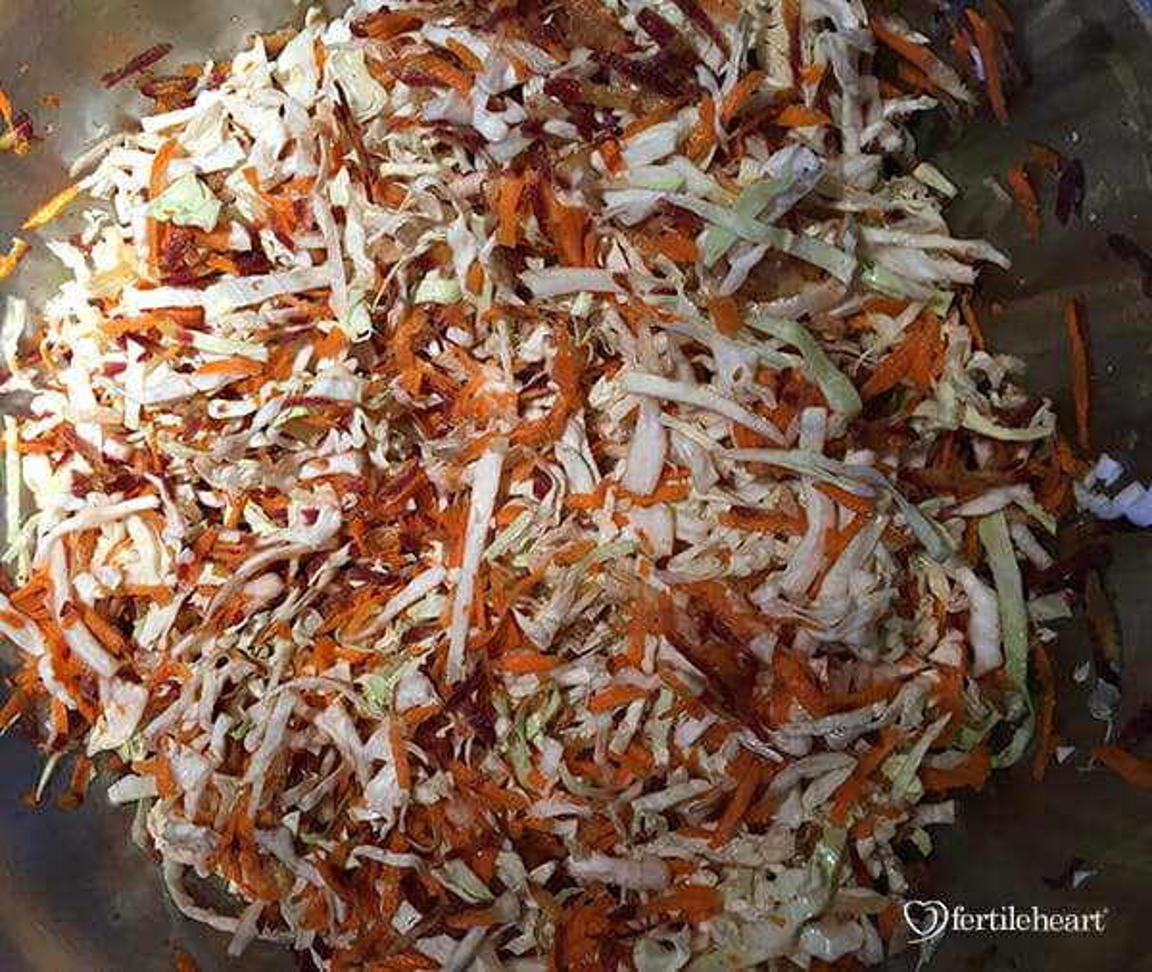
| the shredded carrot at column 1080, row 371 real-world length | 3.4 cm |
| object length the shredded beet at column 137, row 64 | 2.1 cm |
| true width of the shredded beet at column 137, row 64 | 0.4 cm |
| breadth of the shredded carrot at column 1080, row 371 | 0.4 cm |
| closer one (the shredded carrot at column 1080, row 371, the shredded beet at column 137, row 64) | the shredded carrot |
